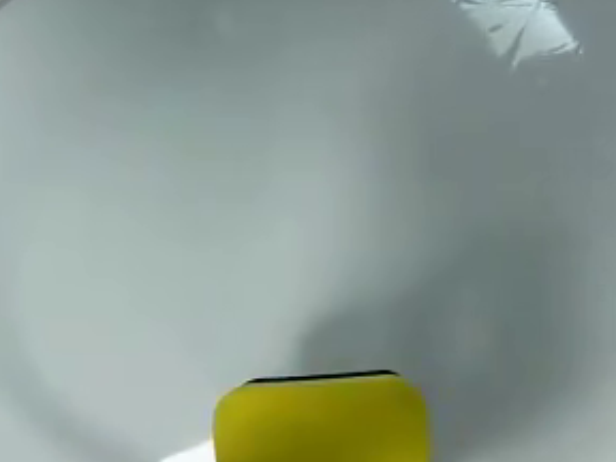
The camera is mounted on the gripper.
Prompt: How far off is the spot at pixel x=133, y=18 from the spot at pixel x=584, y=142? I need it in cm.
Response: 21.9 centimetres

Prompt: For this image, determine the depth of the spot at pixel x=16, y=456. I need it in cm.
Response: 15.7 centimetres

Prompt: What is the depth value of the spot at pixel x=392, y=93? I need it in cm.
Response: 17.8 centimetres

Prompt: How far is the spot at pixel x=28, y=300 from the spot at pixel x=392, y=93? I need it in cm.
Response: 17.9 centimetres

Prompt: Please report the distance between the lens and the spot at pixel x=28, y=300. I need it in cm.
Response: 17.3 centimetres

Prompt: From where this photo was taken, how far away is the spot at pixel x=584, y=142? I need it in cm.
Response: 16.7 centimetres

